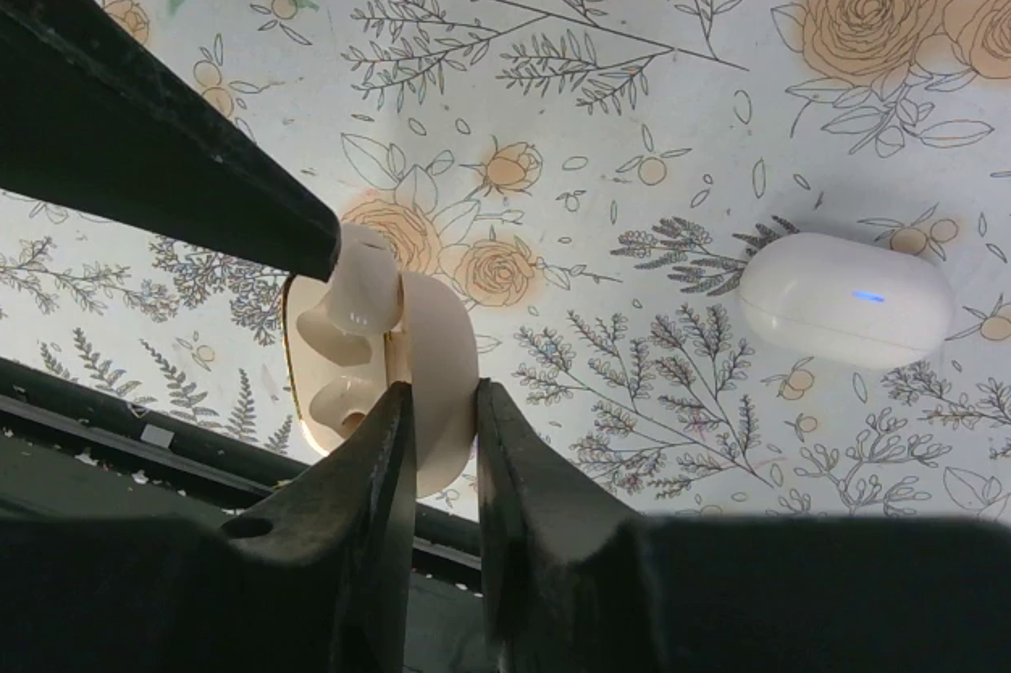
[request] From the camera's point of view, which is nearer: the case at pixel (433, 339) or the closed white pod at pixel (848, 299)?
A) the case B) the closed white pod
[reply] A
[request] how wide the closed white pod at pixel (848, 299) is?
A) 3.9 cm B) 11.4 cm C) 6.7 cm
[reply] A
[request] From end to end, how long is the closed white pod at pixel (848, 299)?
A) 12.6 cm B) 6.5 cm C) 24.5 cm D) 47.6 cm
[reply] B
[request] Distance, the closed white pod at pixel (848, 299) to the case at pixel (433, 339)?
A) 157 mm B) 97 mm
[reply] A
